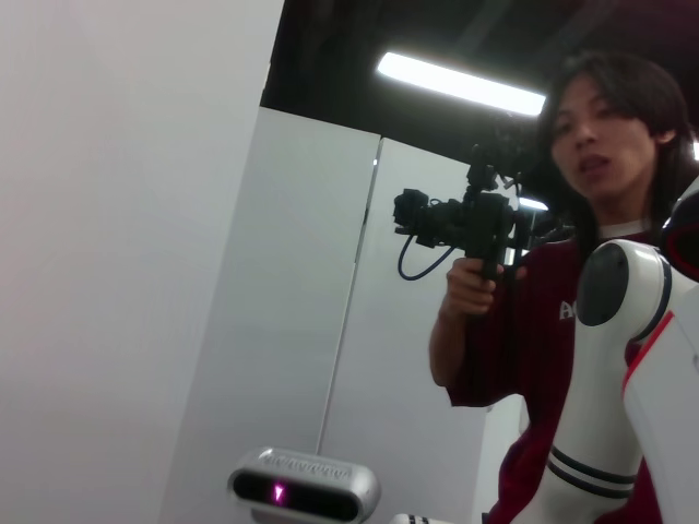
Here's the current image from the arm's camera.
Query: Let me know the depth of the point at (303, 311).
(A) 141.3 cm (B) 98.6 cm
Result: A
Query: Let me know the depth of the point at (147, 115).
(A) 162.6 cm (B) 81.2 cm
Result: B
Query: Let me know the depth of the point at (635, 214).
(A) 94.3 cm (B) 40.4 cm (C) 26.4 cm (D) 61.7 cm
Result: A
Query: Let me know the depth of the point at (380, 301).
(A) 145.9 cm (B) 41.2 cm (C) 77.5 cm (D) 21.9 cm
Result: A
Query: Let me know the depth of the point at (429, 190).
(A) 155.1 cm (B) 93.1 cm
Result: A
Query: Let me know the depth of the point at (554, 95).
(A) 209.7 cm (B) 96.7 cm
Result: B
